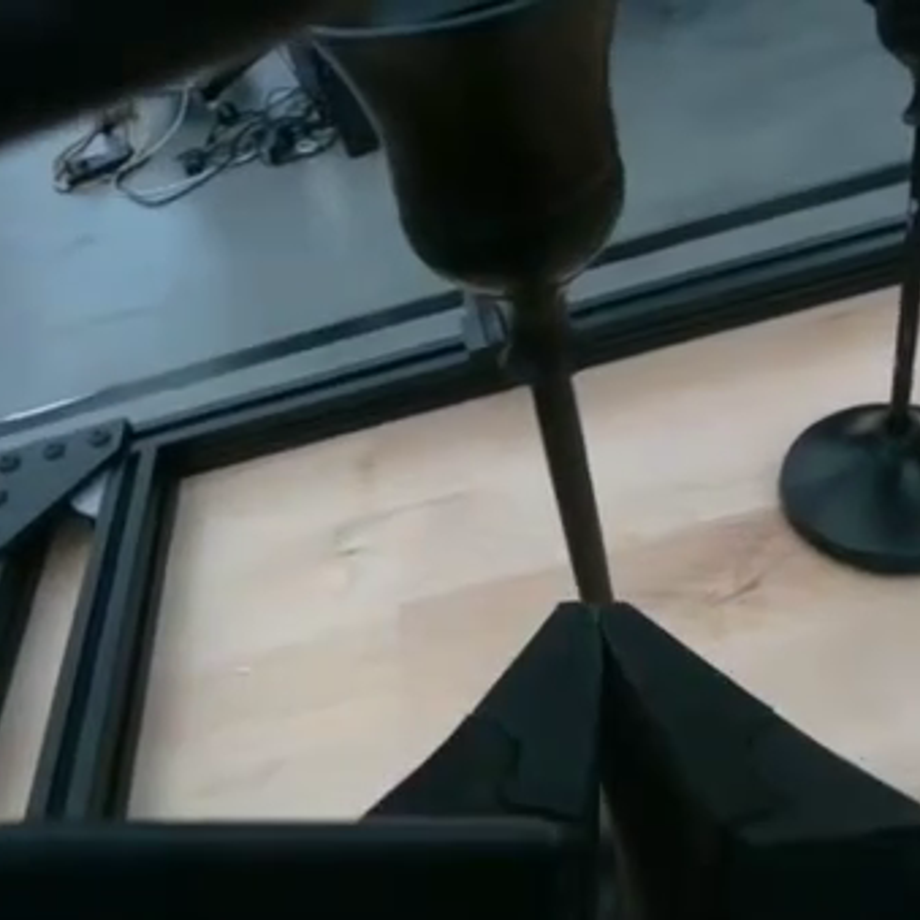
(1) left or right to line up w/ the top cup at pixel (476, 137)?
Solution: Left.
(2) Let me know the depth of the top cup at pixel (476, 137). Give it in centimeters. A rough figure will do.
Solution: 8 centimeters.
